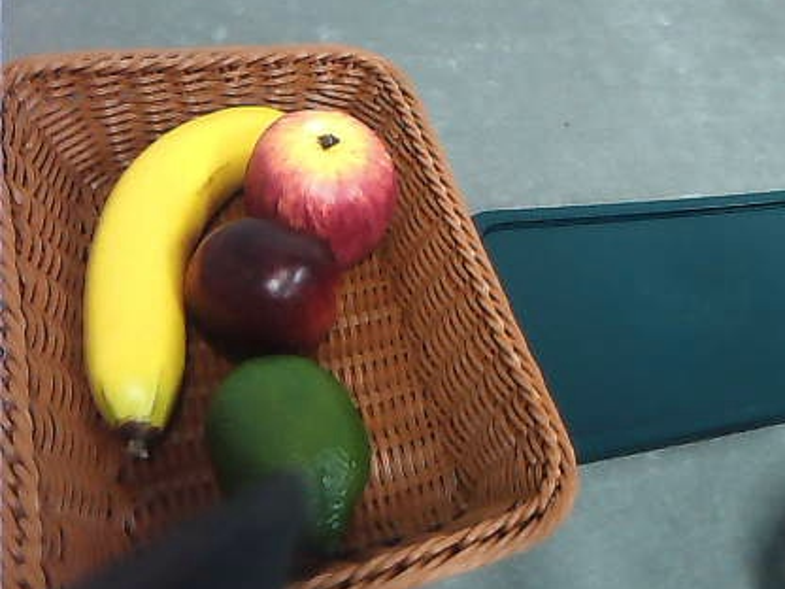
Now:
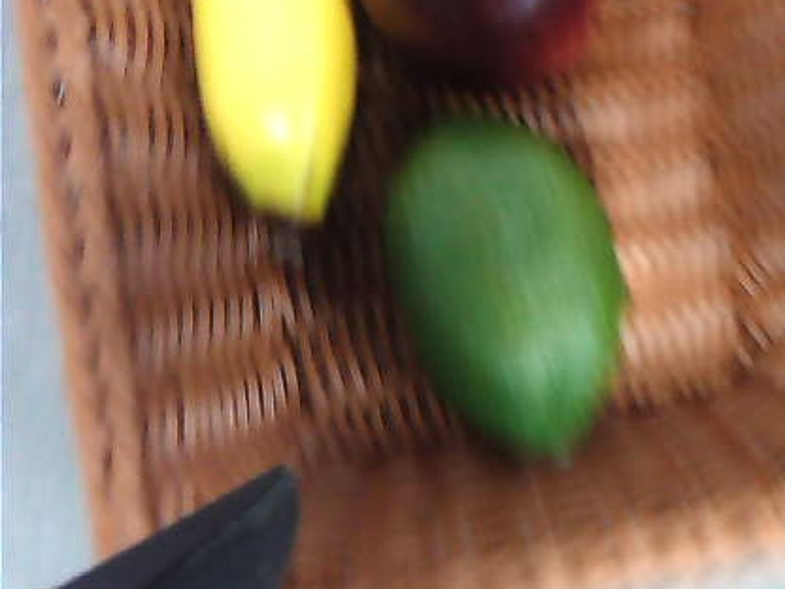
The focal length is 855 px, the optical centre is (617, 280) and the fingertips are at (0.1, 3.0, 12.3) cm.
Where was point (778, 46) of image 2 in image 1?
[447, 309]
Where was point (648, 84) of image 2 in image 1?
[380, 357]
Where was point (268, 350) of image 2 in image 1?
[116, 540]
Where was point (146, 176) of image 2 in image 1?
[49, 411]
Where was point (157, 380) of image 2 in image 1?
[50, 522]
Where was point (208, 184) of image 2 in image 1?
[84, 428]
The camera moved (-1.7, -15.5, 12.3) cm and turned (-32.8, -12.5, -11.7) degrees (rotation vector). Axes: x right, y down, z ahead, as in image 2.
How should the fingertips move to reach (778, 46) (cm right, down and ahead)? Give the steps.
Same point in image 1: (447, 309)
Lens distortion: small
Corrected for the turn = (447, 309) rotated by (32.8, 12.5, 11.7) degrees = (681, -247)
Disparity in y = -247 - 46 = -293 px
Pixels from centre = -247 - 280 = -527 px
Depth = (focal length * move down - pixels from centre * move ahead) / disparity = (855 * (-15.5) - (-527) * 12.3) / (-293) = (-13252.5 - (-6482.1)) / (-293) = -6770.4 / (-293) = 23.1 cm
Right of the camera = (x - centre x) * depth / focal length = (778 - 617) * 23.1 / 855 = 4.3 cm
Down from the camera = (y - centre y) * depth / focal length = (46 - 280) * 23.1 / 855 = -6.3 cm
From the fingertips = (right, down, depth) - fingertips = (4.3, -6.3, 23.1) - (0.1, 3.0, 12.3) = (4.2, -9.3, 10.8) cm
Between the fingers? no
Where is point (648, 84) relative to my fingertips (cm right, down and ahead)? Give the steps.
Same point in image 1: (380, 357)
Lens distortion: small
Corrected for the turn = (380, 357) rotated by (32.8, 12.5, 11.7) degrees = (601, -197)
Disparity in y = -197 - 84 = -281 px
Pixels from centre = -197 - 280 = -477 px
Depth = (focal length * move down - pixels from centre * move ahead) / disparity = (855 * (-15.5) - (-477) * 12.3) / (-281) = (-13252.5 - (-5867.1)) / (-281) = -7385.4 / (-281) = 26.3 cm
Right of the camera = (x - centre x) * depth / focal length = (648 - 617) * 26.3 / 855 = 1.0 cm
Down from the camera = (y - centre y) * depth / focal length = (84 - 280) * 26.3 / 855 = -6.0 cm
From the fingertips = (right, down, depth) - fingertips = (1.0, -6.0, 26.3) - (0.1, 3.0, 12.3) = (0.9, -9.0, 14.0) cm
Between the fingers? no
